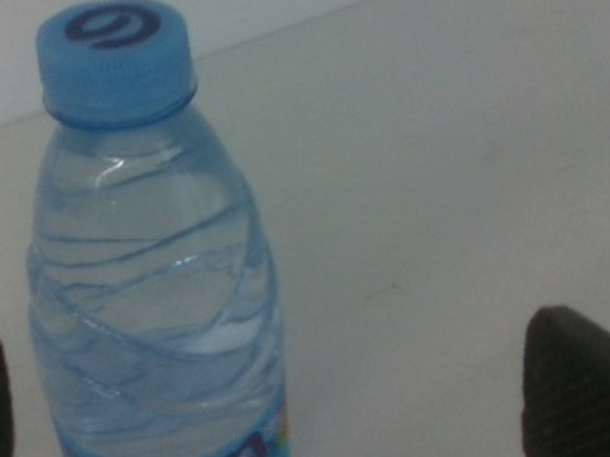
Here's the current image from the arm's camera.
Give me the side offset to the blue cap, measured from the fingertips.
A. 3.1 cm left
B. 3.1 cm right
A.

Up or down, in the image from the gripper's camera, to point the fingers at the blue cap?
A. up
B. down
A.

How far is the blue cap in front of your fingers, counting only the direction they point?
A. 7.3 cm
B. 4.2 cm
A.

